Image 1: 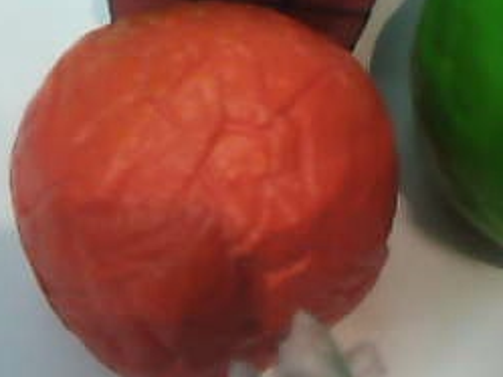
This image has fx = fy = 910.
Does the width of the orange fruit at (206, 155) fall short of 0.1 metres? Yes.
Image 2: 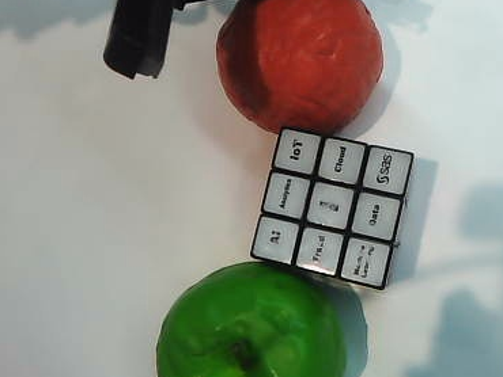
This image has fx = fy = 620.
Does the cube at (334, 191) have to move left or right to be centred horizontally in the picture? Left.
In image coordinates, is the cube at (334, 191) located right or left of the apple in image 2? Right.
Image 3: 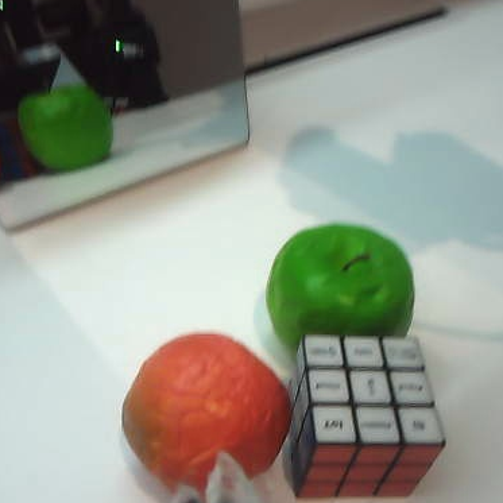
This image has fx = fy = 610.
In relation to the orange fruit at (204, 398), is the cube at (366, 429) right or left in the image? Right.
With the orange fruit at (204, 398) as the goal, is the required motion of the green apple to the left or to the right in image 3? Left.
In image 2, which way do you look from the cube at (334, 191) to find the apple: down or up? Down.
